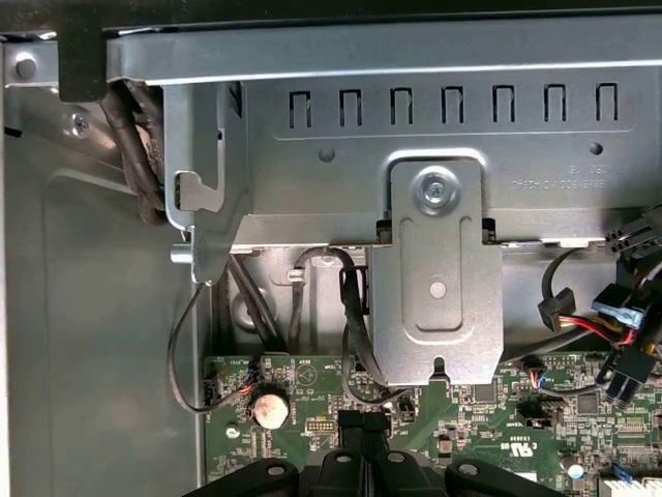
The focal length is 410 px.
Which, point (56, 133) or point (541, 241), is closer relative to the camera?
point (56, 133)

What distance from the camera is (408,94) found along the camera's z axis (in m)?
0.152

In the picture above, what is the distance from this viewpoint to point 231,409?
23.8cm

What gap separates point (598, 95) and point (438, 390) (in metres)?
0.165

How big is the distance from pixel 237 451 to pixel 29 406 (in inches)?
5.97

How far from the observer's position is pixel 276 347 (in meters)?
0.247

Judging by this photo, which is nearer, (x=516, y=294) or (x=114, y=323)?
(x=114, y=323)

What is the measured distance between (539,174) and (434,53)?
3.41 inches

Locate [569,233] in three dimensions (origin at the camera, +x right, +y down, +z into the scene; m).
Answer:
(0.090, -0.008, 0.153)

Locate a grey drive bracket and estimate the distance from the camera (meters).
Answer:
(434, 269), 0.152 meters

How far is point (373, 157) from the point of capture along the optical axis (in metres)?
0.153

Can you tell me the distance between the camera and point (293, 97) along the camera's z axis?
0.502 ft

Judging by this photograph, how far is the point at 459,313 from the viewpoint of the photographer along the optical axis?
15.2 cm

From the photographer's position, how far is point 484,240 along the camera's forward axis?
0.511ft

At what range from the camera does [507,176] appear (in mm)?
151

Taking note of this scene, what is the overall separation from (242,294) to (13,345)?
151 millimetres

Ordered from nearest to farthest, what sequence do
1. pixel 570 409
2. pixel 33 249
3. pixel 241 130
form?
pixel 33 249 → pixel 241 130 → pixel 570 409

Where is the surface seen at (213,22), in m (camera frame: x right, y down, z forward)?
(-0.025, -0.050, 0.087)
